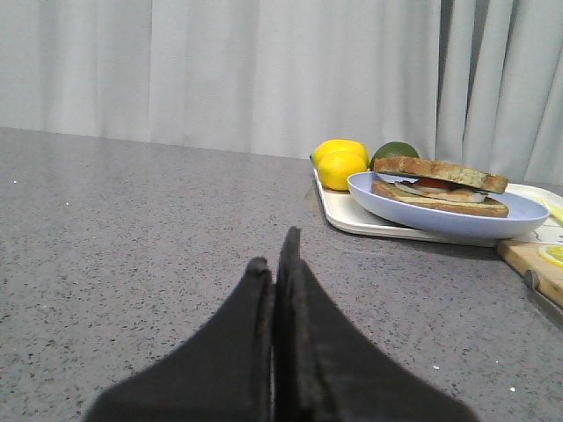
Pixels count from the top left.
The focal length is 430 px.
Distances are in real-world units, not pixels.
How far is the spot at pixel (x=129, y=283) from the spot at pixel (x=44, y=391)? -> About 11.0 centimetres, straight-line.
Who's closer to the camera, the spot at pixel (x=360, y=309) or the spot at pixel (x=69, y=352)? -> The spot at pixel (x=69, y=352), it seems.
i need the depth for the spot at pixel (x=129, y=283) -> Maybe 32.4 centimetres.
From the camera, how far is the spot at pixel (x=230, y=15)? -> Its depth is about 71.6 centimetres.
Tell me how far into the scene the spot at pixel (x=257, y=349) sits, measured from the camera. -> Looks like 7.0 centimetres.
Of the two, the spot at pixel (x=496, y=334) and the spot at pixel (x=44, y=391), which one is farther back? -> It would be the spot at pixel (x=496, y=334).
